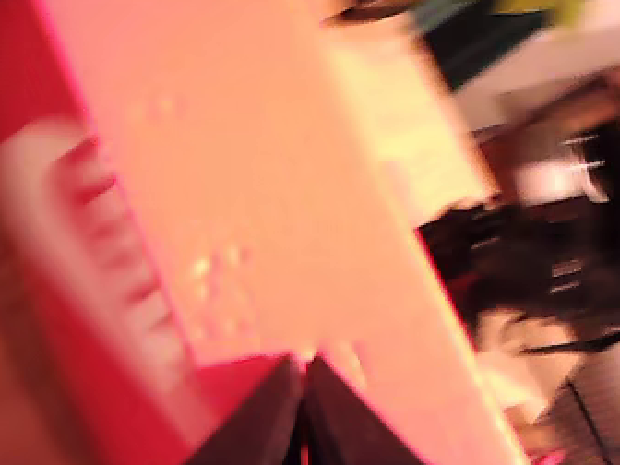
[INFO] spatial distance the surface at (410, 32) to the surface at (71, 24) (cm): 72
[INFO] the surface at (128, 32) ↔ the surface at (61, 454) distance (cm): 28
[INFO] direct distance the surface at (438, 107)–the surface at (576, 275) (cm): 38
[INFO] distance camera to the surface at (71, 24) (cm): 15
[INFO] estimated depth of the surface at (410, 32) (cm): 84
